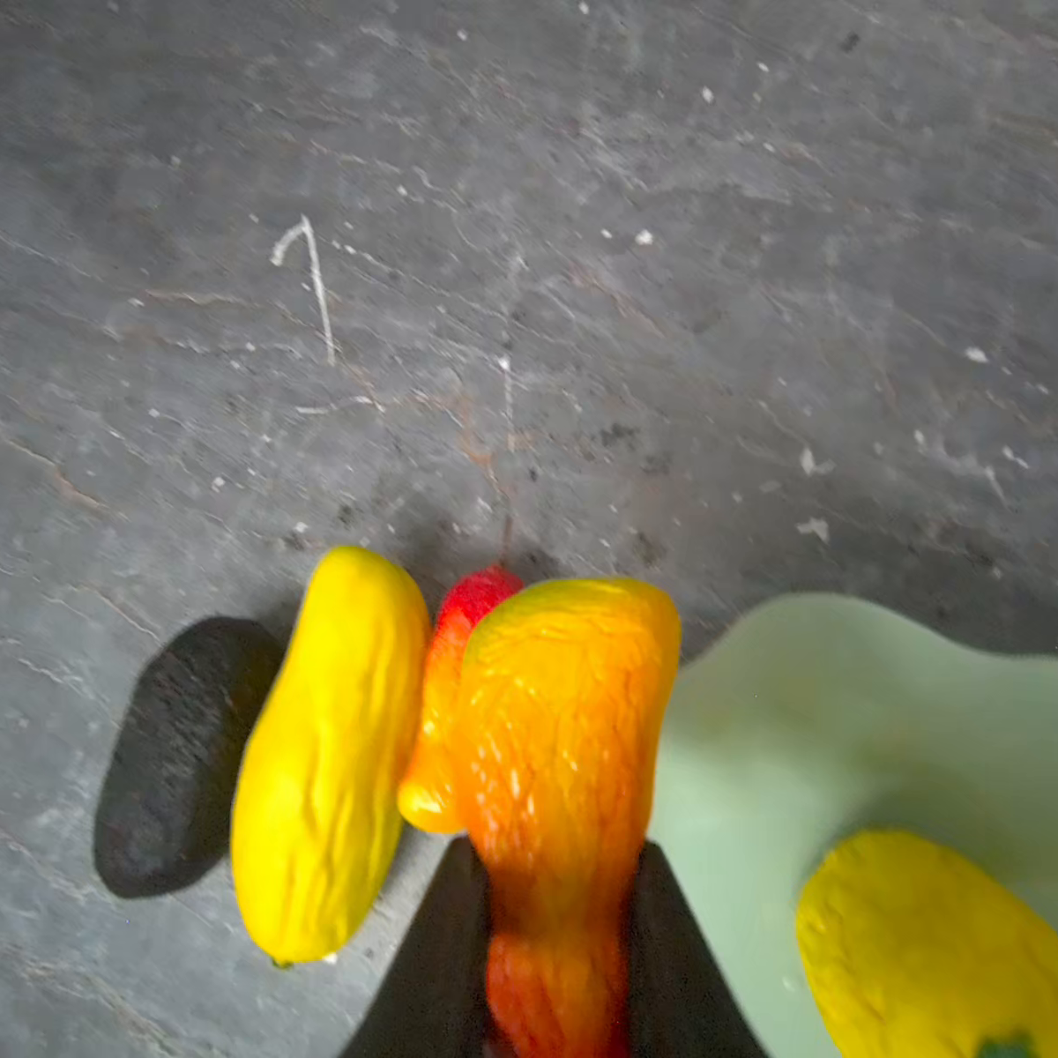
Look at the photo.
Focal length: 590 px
- i need the depth for the long yellow fruit at [316, 821]
Measure in millimeters.
- Approx. 178 mm.
- Width across the long yellow fruit at [316, 821], please. Measure in millimeters.
- Approx. 48 mm.
